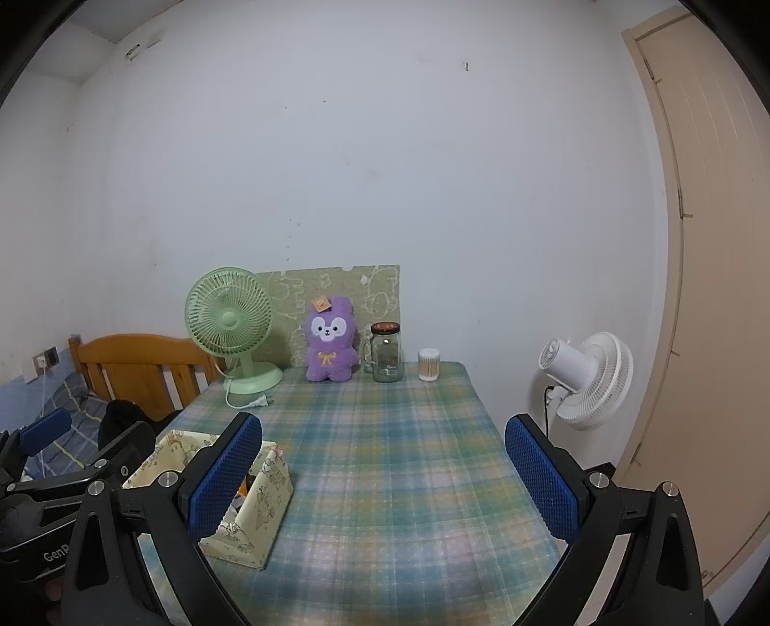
If you stood opposite the camera facing the lens, which side is the white fan on, left or right?
Answer:
Left.
If the picture were mirrored vertically, on which side of the purple plush bunny would the white fan show up, right or left?
Answer:
Right.
Would the part of the patterned fabric box at pixel x=244, y=538 survive a crop that discards the right half of the image?
Answer:
Yes.
To tow the patterned fabric box at pixel x=244, y=538 toward the nearer side edge of the picture, do you pull it left?
Answer:
Yes.
